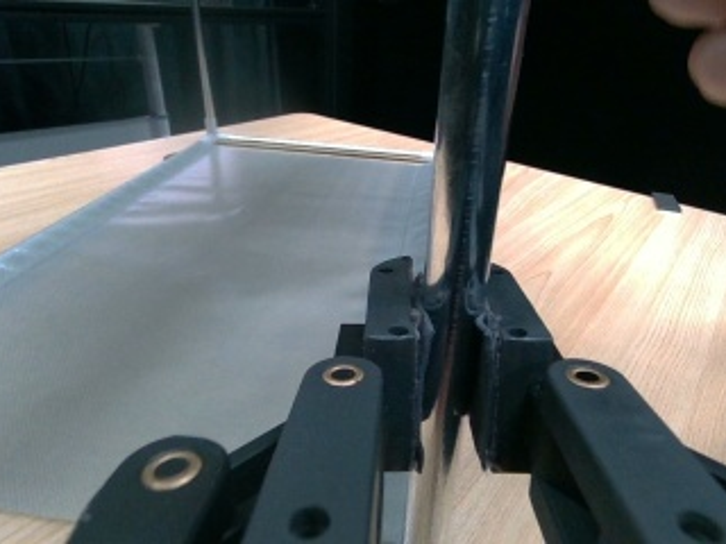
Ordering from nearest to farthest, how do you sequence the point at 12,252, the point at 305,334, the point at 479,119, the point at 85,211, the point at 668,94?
1. the point at 479,119
2. the point at 305,334
3. the point at 12,252
4. the point at 85,211
5. the point at 668,94

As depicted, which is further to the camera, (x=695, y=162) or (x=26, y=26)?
(x=26, y=26)

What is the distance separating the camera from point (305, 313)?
0.28m

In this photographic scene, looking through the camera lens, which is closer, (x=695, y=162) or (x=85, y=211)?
(x=85, y=211)

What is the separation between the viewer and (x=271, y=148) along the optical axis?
563 millimetres

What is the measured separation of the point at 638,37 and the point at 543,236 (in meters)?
0.79

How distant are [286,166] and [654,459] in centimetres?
48.5

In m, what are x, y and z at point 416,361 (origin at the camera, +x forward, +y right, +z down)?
(0.078, 0.009, 0.014)

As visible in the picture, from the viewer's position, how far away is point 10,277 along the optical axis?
11.75 inches

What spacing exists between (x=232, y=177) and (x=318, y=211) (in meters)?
0.11

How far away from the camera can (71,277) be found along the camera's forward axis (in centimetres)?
30.1

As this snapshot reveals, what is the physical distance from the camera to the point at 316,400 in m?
0.07

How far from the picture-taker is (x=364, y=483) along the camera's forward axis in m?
0.05

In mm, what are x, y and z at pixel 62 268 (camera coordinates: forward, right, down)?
(310, -184, -2)

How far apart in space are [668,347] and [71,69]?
190.8cm

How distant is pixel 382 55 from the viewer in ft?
4.73

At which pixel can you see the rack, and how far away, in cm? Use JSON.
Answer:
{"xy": [468, 171], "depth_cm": 7.5}

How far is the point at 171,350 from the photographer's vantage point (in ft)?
0.81
